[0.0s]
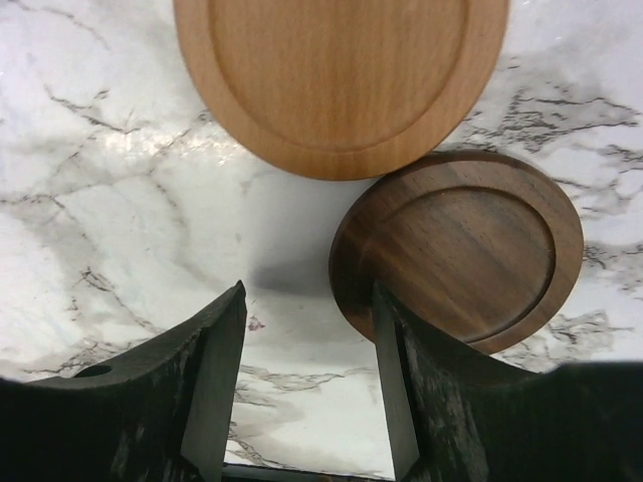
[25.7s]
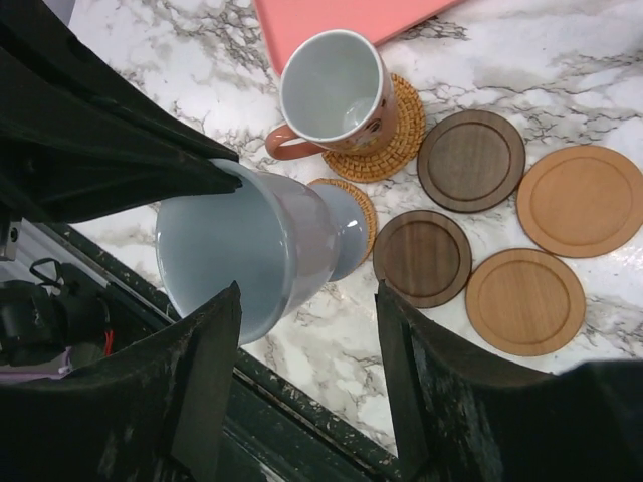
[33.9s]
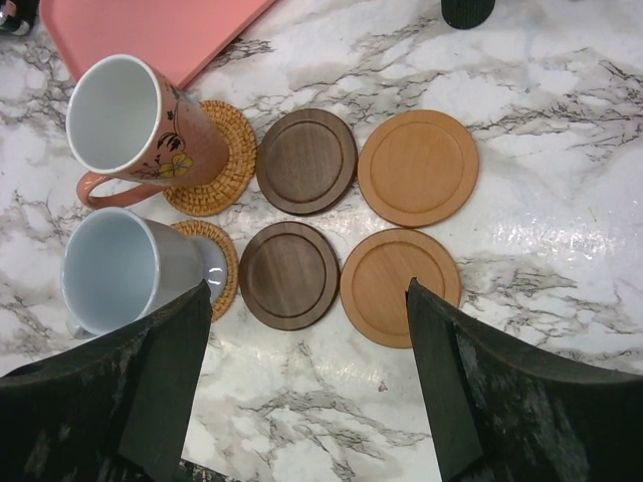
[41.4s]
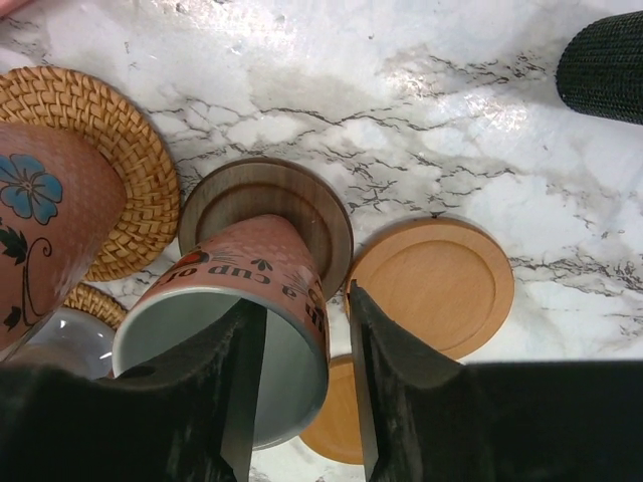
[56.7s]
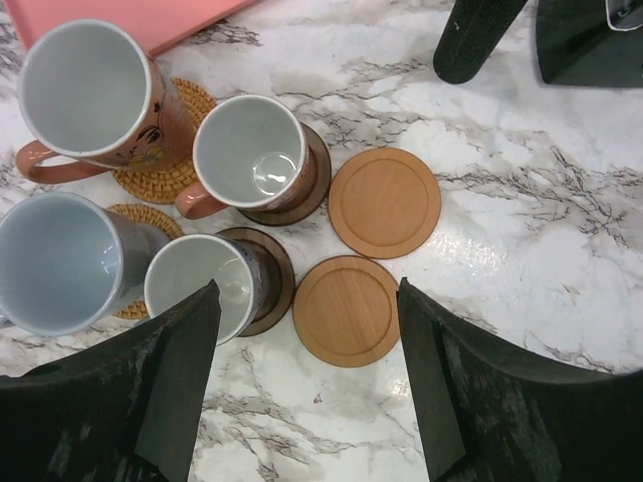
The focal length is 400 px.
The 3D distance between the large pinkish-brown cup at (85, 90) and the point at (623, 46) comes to 365 mm.
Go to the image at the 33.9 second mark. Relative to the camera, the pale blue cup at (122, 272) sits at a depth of 303 mm.
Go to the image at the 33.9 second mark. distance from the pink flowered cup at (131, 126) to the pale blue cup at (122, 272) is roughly 115 mm
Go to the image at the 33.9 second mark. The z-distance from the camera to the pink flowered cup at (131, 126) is 308 mm.
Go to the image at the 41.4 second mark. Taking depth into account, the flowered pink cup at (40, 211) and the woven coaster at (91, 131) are 76 mm apart.
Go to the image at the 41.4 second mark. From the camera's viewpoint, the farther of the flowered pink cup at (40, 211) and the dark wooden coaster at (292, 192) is the dark wooden coaster.
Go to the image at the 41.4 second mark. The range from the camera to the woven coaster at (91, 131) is 182 mm.
